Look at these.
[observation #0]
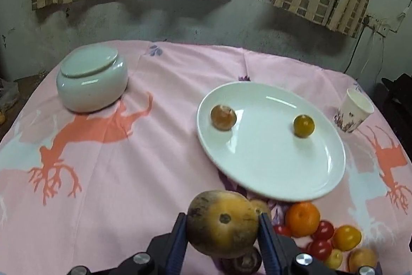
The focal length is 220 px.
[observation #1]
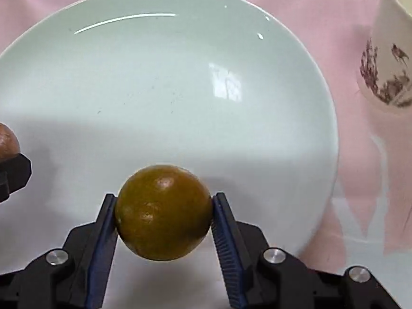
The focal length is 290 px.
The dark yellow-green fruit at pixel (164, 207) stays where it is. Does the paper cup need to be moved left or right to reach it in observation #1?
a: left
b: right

a

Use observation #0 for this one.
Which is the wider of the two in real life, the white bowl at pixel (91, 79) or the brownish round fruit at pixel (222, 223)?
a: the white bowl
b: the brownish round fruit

a

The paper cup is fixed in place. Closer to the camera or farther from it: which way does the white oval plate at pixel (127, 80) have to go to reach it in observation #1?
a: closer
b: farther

a

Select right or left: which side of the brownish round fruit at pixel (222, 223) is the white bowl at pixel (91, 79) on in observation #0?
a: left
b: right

a

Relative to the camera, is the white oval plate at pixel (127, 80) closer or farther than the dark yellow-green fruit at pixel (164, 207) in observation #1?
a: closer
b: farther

b

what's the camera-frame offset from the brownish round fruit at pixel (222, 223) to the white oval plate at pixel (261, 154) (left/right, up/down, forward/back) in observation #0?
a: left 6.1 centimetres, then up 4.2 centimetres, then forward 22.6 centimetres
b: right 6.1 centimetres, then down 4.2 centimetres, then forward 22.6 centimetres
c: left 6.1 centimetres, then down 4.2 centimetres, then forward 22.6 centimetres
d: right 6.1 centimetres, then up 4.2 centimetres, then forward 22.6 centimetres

d

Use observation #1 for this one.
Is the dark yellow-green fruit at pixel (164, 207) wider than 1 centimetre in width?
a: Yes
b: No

a

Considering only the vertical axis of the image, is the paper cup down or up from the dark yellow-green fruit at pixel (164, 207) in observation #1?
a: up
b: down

a

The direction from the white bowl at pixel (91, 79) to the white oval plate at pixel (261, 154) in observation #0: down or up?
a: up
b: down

b

